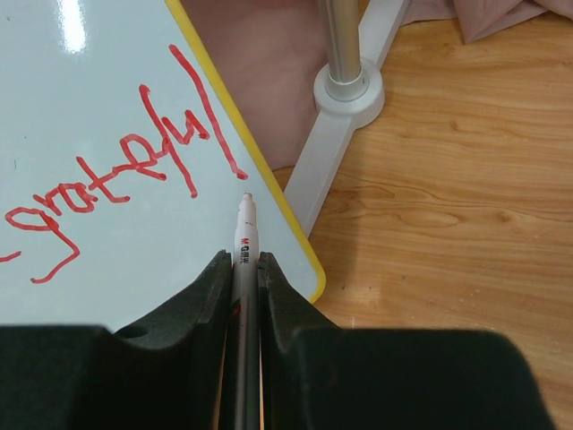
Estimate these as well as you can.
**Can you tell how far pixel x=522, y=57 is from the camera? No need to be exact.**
The depth is 0.33 meters.

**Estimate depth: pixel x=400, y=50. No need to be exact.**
Maybe 0.35 meters.

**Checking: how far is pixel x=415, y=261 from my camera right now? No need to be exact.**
It's roughly 0.30 meters from the lens.

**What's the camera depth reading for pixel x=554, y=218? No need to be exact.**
I'd say 0.29 meters.

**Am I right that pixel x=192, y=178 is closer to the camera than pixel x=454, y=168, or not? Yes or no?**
yes

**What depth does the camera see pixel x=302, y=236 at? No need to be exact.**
Roughly 0.25 meters from the viewpoint.

